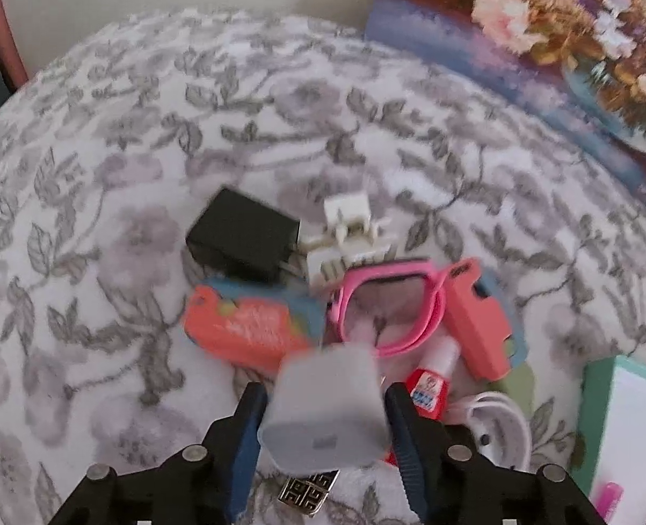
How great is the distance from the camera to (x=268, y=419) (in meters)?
0.094

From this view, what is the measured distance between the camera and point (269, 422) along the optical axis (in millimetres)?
93

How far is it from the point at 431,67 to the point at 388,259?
28.6cm

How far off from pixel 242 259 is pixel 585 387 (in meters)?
0.243

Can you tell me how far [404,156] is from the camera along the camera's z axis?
9.59 inches

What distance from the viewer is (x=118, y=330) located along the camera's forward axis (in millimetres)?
167

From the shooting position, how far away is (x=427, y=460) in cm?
7.0

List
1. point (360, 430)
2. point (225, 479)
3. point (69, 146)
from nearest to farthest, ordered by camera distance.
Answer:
point (225, 479), point (360, 430), point (69, 146)

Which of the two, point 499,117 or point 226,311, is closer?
point 226,311

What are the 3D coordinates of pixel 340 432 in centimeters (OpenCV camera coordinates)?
(0.6, 5.3, 9.3)

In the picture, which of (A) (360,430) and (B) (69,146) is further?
(B) (69,146)

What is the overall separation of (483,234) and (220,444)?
0.212m

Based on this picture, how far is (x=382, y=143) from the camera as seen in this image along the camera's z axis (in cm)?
24.8

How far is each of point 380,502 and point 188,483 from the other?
4.84 inches

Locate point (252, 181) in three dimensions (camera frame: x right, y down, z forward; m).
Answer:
(-0.048, -0.057, 0.219)

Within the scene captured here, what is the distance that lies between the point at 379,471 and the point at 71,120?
42.3 cm

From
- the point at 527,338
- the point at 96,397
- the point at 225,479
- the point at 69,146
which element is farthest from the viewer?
the point at 69,146

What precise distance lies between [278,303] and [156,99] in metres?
0.255

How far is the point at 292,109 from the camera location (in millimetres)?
261

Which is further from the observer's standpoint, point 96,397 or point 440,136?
point 440,136

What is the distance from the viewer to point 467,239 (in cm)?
21.3

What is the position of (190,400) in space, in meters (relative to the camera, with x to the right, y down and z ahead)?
(-0.071, 0.071, 0.154)

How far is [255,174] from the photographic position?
8.77 inches
